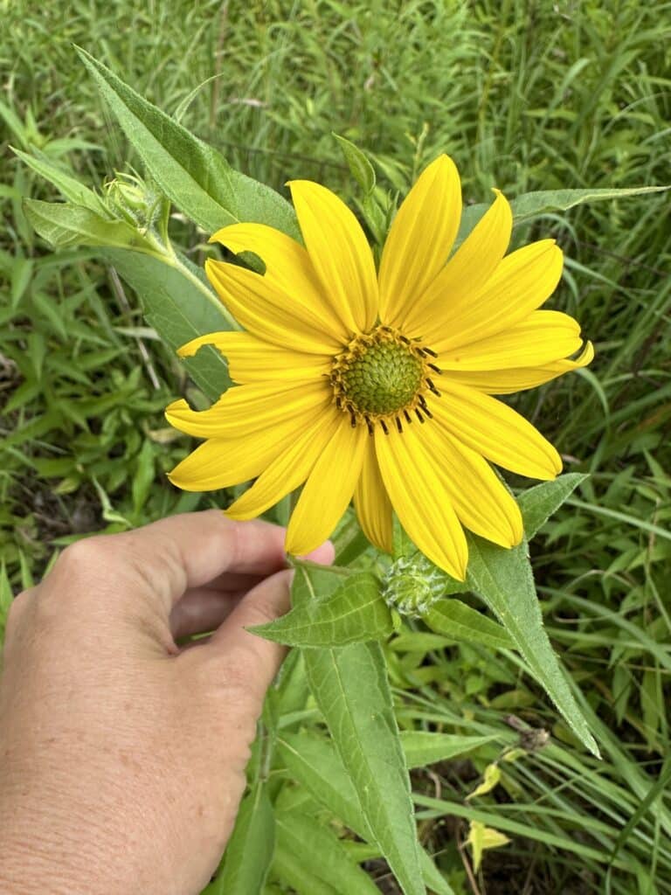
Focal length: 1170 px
the yellow sunflower, width
(A) 0.097 meters
(B) 0.688 meters
(C) 0.186 meters
(D) 0.357 meters

A

Whats the length of the yellow petal at (418, 238)
(A) 0.025 meters
(B) 0.016 meters
(C) 0.038 meters

C

What width must the gripper clear to close on the flower disk florets at (380, 377)?
(A) 0.025 meters
(B) 0.044 meters

A

